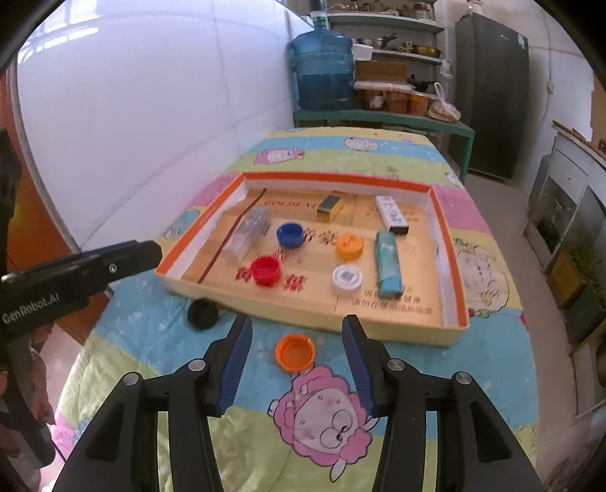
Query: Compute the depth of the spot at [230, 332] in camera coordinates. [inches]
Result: 3.9 inches
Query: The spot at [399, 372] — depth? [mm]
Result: 70 millimetres
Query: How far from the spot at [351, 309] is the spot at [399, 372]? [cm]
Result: 13.3 centimetres
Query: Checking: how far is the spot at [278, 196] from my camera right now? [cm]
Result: 34.9 centimetres
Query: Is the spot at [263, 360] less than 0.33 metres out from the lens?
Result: yes
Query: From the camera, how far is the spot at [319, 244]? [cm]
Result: 26.0 centimetres
